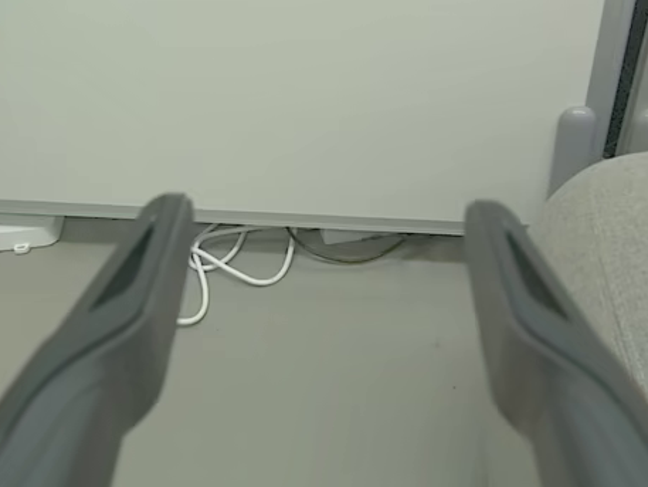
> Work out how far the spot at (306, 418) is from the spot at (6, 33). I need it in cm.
approx 53.5 cm
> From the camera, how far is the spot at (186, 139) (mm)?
Roughly 816 mm from the viewpoint.
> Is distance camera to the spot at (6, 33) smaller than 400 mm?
no
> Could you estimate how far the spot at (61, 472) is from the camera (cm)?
I'd estimate 6.8 cm.
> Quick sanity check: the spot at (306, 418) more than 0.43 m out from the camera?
yes
